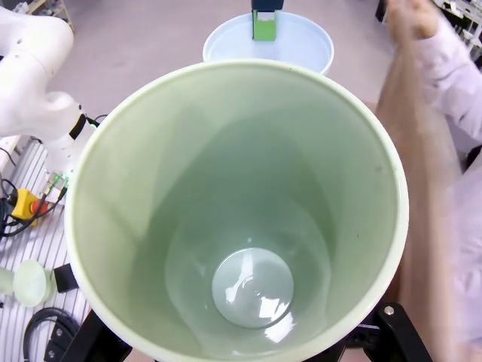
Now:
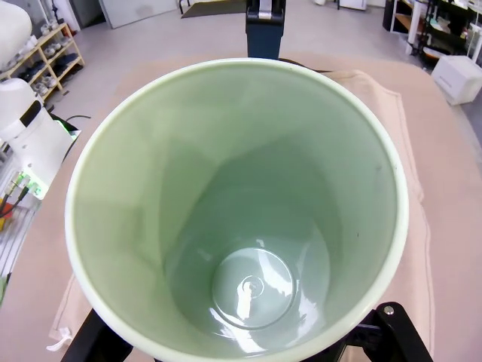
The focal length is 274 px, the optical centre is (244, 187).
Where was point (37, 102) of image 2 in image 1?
[82, 115]
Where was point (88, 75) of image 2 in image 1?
[79, 44]
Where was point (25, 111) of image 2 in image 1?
[74, 126]
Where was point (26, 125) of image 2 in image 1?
[74, 138]
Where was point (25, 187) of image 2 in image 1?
[64, 187]
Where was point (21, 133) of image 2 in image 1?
[68, 145]
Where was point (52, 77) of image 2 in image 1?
hidden
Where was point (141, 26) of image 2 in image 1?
out of view
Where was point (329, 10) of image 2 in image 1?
out of view
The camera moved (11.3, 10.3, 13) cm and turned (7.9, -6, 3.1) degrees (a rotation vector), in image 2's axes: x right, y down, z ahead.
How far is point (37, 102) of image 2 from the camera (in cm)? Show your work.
Same point in image 1: (82, 115)
Lens distortion: too large to triangulate
Depth ~ 40.3 cm
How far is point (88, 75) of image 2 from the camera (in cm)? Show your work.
Same point in image 1: (79, 44)
Lens distortion: too large to triangulate
Depth ~ 239.5 cm
